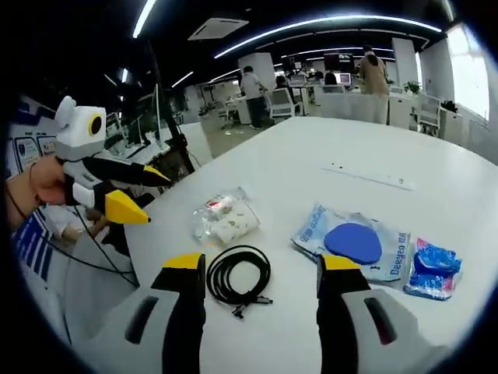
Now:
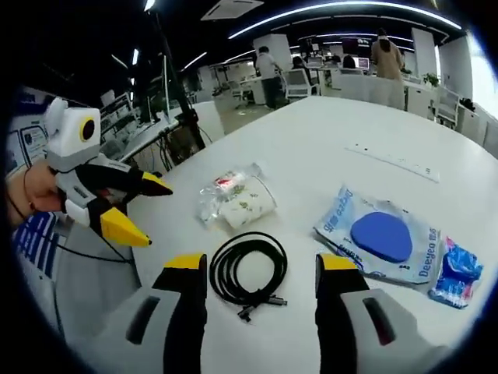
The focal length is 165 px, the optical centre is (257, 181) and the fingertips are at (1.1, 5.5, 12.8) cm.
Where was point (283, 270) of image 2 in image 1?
[267, 275]
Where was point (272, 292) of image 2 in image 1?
[259, 293]
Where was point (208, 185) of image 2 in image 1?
[200, 207]
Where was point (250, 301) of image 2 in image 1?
[240, 301]
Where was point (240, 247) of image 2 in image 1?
[231, 258]
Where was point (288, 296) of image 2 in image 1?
[273, 296]
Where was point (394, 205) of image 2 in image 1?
[363, 216]
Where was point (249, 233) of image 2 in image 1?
[238, 246]
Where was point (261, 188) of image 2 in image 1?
[246, 209]
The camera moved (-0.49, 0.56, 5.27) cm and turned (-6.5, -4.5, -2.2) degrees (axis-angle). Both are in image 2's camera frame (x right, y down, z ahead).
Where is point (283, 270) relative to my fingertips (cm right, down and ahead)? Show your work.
In image 1: (267, 275)
Lens distortion: too large to triangulate
Estimated depth ≈ 19.3 cm
Right of the camera ≈ 3.3 cm
Down from the camera ≈ 11.8 cm
From the fingertips = (right, down, depth) − fingertips = (3.3, 11.8, 19.3) − (1.1, 5.5, 12.8) = (2.2, 6.3, 6.5) cm
Between the fingers? no
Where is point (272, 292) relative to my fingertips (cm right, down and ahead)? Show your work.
In image 1: (259, 293)
Lens distortion: too large to triangulate
Estimated depth ≈ 16.9 cm
Right of the camera ≈ 1.8 cm
Down from the camera ≈ 13.7 cm
From the fingertips = (right, down, depth) − fingertips = (1.8, 13.7, 16.9) − (1.1, 5.5, 12.8) = (0.7, 8.2, 4.1) cm
Between the fingers? no
